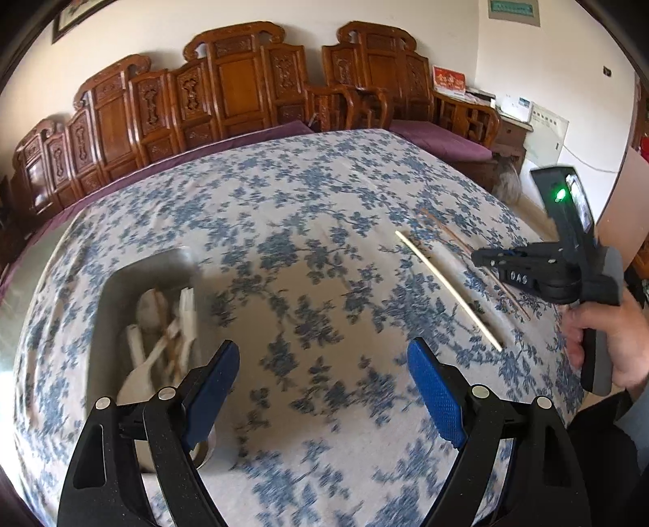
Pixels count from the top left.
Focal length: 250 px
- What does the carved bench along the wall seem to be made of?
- The bench seems to be made of dark, reddish-brown wood.
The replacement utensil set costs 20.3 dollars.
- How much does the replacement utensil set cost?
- 20.3 dollars
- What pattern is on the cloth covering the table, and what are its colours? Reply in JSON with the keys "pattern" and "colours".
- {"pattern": "floral", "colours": ["blue", "white"]}
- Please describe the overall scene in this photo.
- A cloth-covered table fills most of the view, with a grey container of utensils on the left and two thin sticks lying on the right. Carved wooden seats with purple cushions stand behind it. A person's hand holds a black gripper device at the right, and another black gripper with blue pads reaches in from the bottom.
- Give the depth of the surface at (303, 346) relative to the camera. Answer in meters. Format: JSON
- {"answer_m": 0.213}
